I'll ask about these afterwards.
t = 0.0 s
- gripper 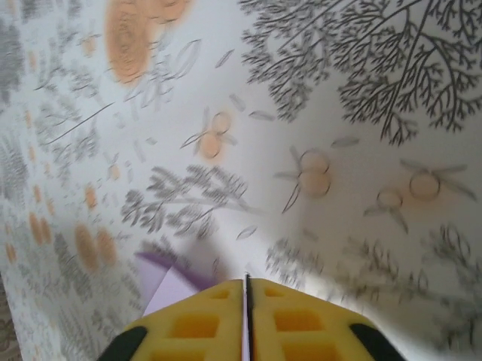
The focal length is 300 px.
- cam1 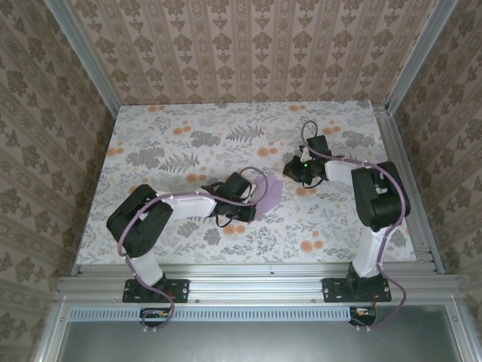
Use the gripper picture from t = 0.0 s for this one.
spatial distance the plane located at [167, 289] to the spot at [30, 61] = 23 centimeters
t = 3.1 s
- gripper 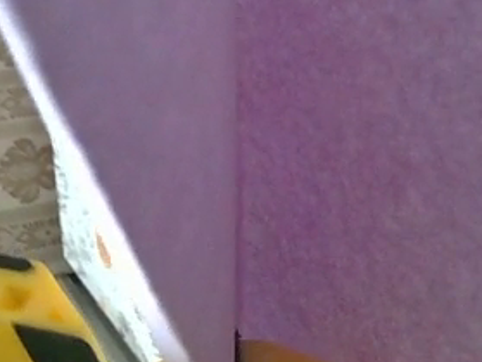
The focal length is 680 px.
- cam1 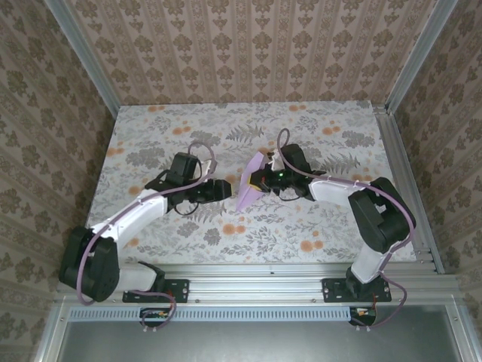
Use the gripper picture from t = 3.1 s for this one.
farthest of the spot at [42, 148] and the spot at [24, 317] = The spot at [42, 148]
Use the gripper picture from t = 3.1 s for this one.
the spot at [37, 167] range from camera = 69 centimeters
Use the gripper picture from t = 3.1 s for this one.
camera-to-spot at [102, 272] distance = 57 centimeters
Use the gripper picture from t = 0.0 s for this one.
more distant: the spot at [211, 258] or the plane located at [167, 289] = The plane located at [167, 289]
